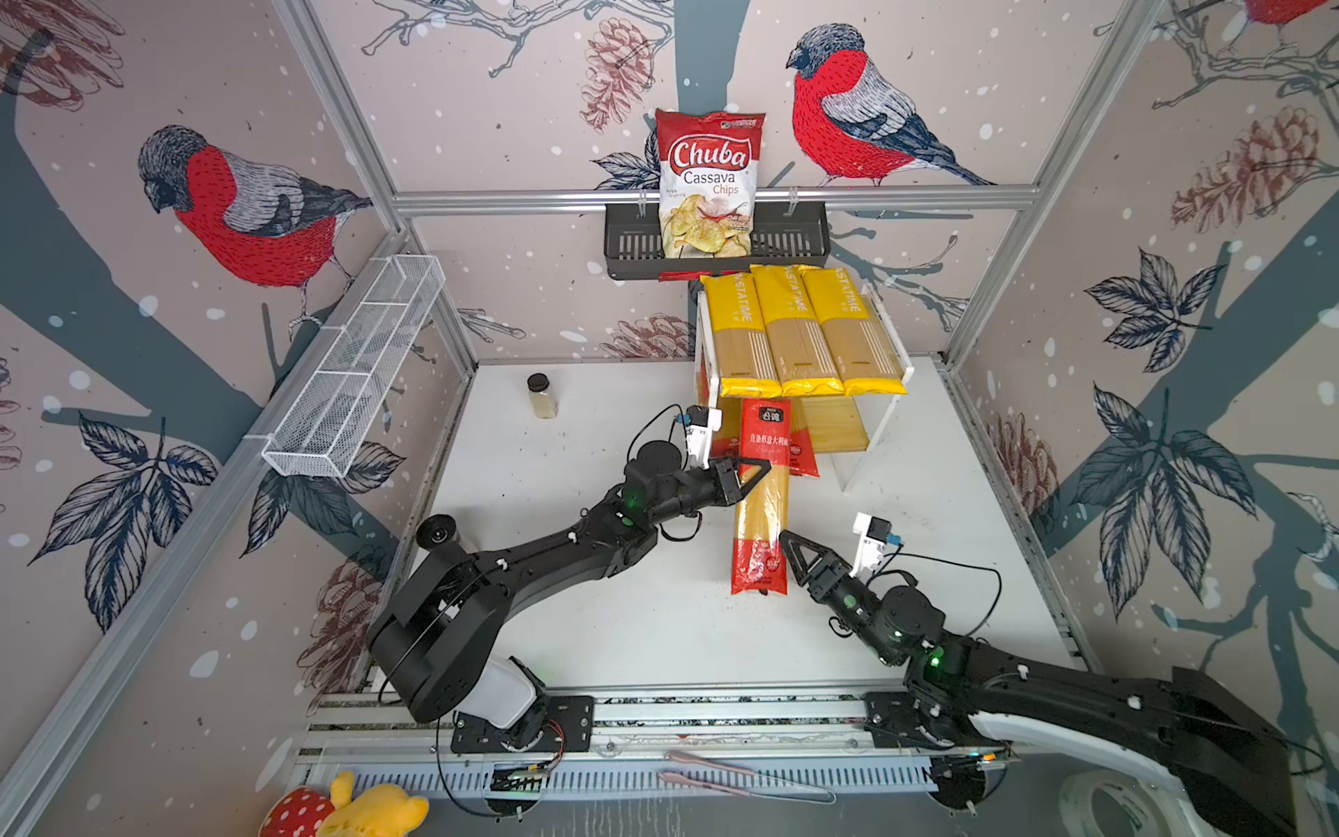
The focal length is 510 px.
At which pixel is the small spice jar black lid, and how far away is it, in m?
(545, 403), 1.089 m
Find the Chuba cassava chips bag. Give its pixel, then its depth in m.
(699, 221), 0.890 m
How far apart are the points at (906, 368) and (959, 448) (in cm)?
45.6
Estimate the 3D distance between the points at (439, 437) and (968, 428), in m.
1.19
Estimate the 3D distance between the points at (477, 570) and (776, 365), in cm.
47.7
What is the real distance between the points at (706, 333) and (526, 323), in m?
0.60
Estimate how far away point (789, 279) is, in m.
0.86
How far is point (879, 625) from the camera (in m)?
0.61
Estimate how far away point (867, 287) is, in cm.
85.0
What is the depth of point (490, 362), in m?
1.27
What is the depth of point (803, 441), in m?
0.87
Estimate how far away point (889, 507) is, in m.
0.98
